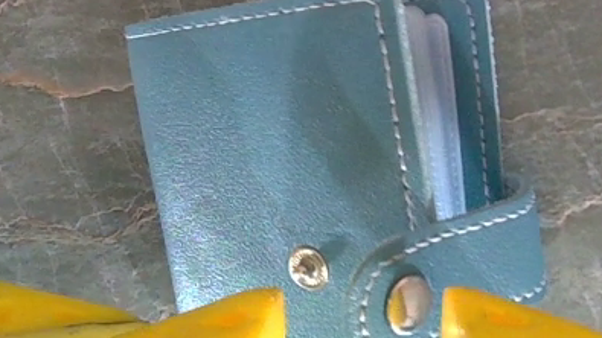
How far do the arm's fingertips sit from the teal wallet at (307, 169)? 2.9 cm.
